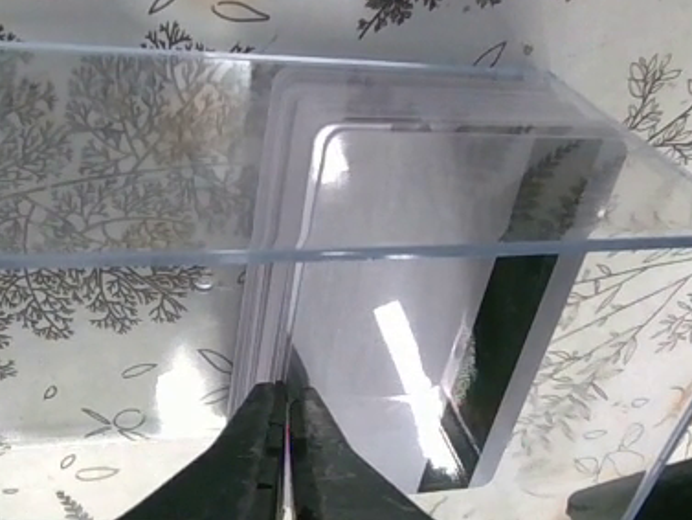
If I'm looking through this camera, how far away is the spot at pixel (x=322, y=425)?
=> around 11.8 cm
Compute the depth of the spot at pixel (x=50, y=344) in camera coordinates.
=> around 15.9 cm
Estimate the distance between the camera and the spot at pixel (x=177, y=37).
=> around 13.3 cm
